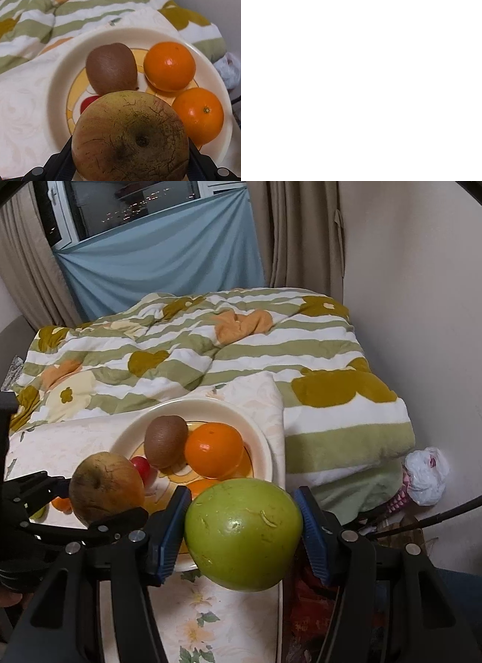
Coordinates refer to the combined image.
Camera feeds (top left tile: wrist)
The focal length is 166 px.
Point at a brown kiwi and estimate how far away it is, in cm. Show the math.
Location: (111, 69)
Edge pixels: (86, 73), (136, 64)
Size in pixels = √((136 - 86)² + (73 - 64)²) = 51 px
Actual size ≈ 5.1 cm
Depth = focal length · actual size / size in pixels = 166 · 5.1 / 51 = 16.6 cm
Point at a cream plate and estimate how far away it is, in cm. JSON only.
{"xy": [218, 81], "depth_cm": 18.1}
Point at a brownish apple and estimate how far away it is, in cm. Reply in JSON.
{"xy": [129, 149], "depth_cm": 7.2}
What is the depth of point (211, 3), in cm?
60.5
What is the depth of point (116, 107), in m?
0.084
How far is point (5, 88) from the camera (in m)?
0.172
